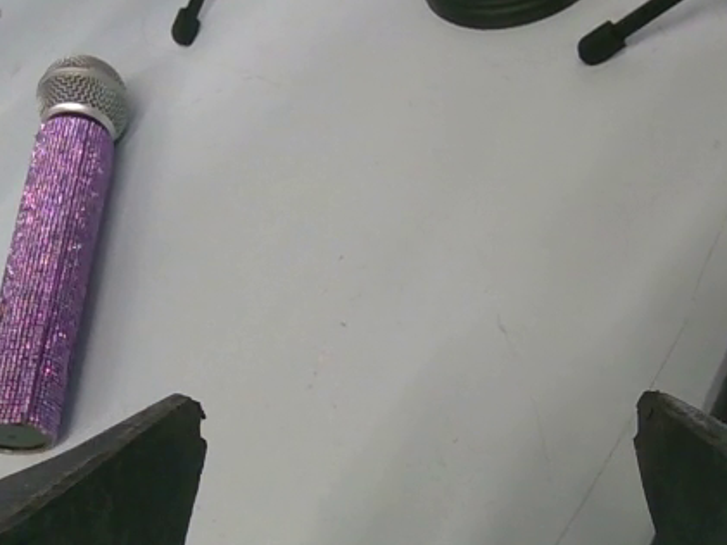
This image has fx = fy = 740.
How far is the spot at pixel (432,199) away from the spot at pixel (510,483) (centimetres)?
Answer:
14.7 cm.
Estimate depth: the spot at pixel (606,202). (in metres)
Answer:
0.325 m.
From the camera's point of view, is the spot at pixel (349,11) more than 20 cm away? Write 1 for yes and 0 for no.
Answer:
1
